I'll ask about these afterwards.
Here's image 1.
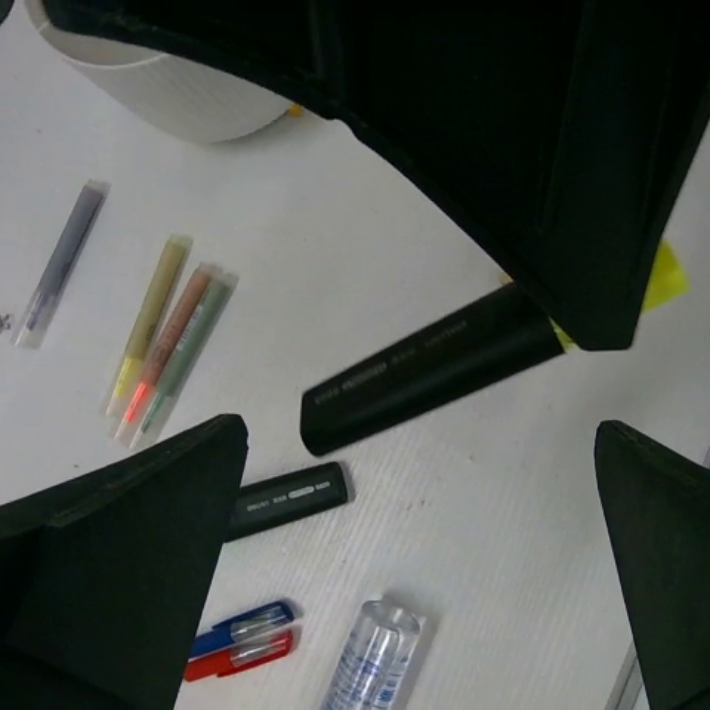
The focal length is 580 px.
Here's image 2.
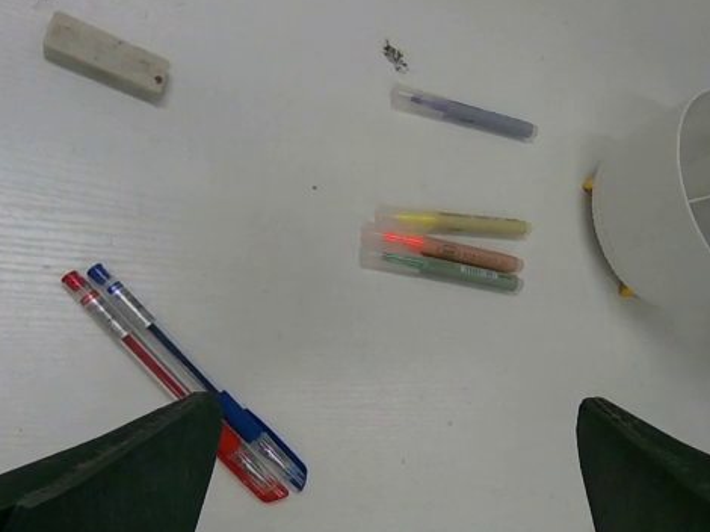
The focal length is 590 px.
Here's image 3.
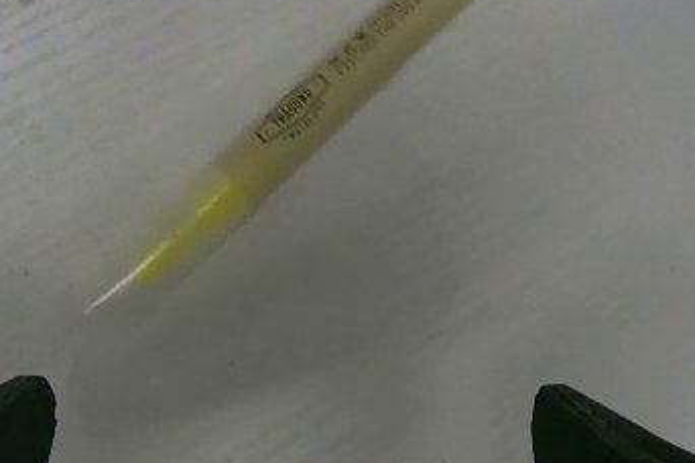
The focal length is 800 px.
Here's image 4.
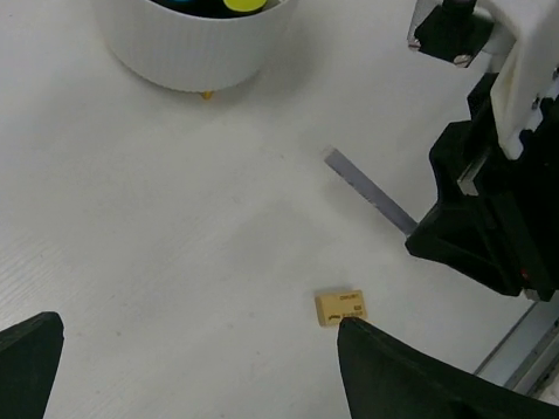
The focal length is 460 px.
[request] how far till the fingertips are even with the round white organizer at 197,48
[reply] 20.7 centimetres
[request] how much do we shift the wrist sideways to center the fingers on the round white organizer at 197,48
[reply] Left by 0.6 centimetres
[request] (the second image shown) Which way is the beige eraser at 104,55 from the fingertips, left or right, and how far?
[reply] Left by 15.0 centimetres
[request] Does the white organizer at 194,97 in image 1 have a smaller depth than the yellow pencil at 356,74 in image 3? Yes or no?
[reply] No
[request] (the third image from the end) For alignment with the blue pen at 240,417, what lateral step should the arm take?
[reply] Left by 8.3 centimetres
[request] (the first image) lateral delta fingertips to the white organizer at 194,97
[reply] Left by 12.3 centimetres
